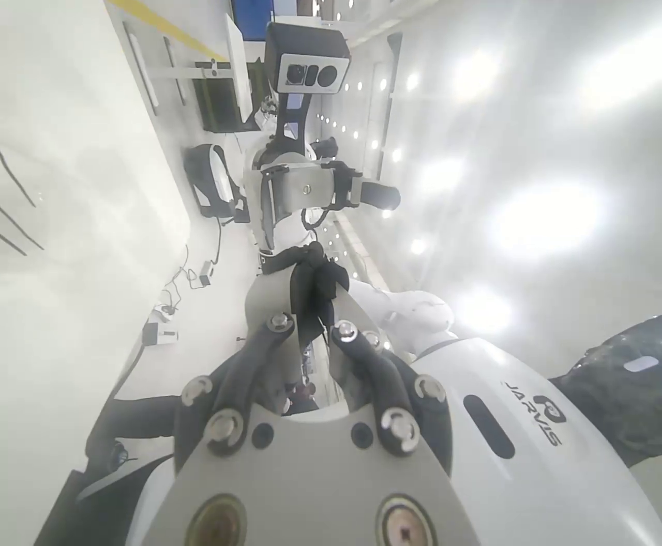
[request] Could you estimate how far pixel (x=566, y=147) is from the camera?
A: 67 cm
B: 257 cm
C: 34 cm
D: 131 cm
[reply] B: 257 cm
[request] Say the depth of pixel (x=486, y=168).
A: 542 cm
B: 872 cm
C: 1401 cm
D: 337 cm
[reply] D: 337 cm
[request] closer one? pixel (x=392, y=45) / pixel (x=495, y=187)
A: pixel (x=392, y=45)
B: pixel (x=495, y=187)
[reply] B: pixel (x=495, y=187)
